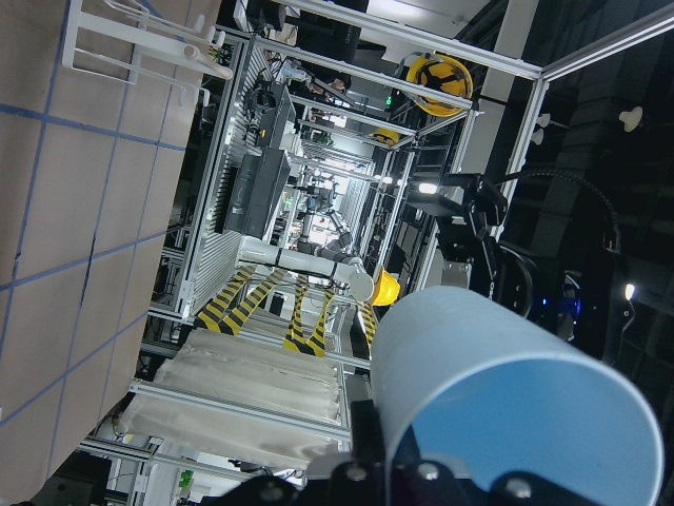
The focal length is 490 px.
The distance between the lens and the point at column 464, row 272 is 0.34 m.
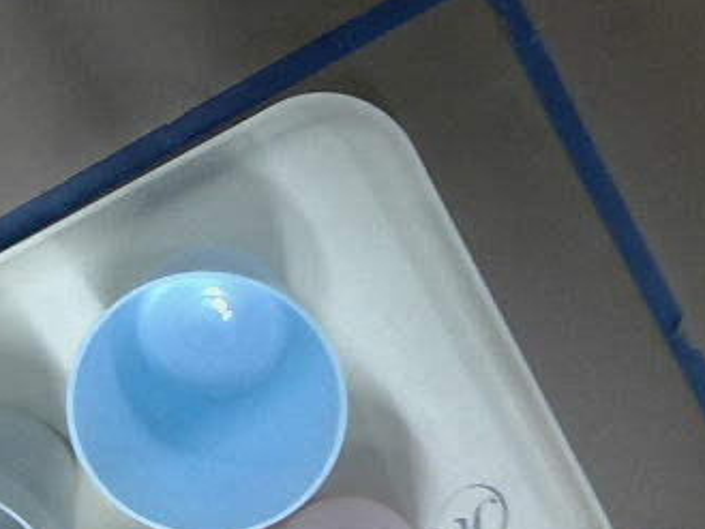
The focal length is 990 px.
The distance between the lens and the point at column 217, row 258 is 0.32 m.
